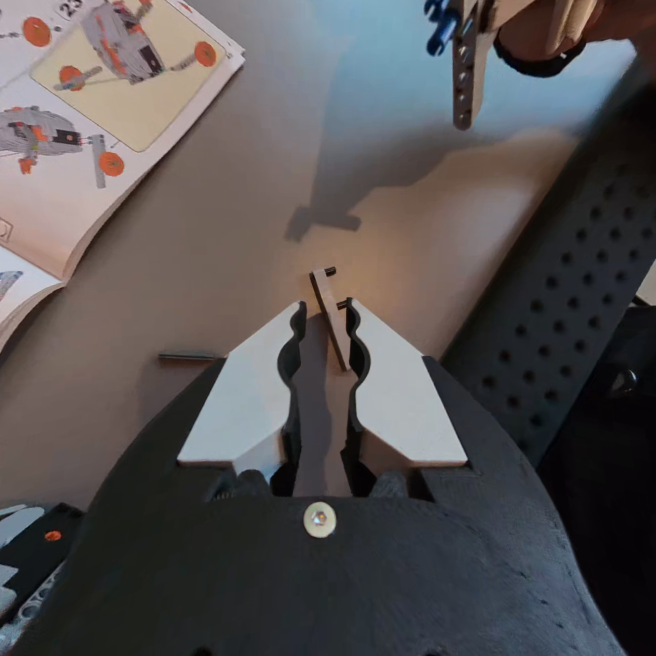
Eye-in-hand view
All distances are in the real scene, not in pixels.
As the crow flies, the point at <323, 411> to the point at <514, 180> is 230 mm.
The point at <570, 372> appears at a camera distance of 199 mm.
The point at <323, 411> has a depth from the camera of 189 mm.
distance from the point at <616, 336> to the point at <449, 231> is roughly 165 mm
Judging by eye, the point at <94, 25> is 164 mm from the camera.
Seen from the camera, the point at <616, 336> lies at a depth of 224 mm.
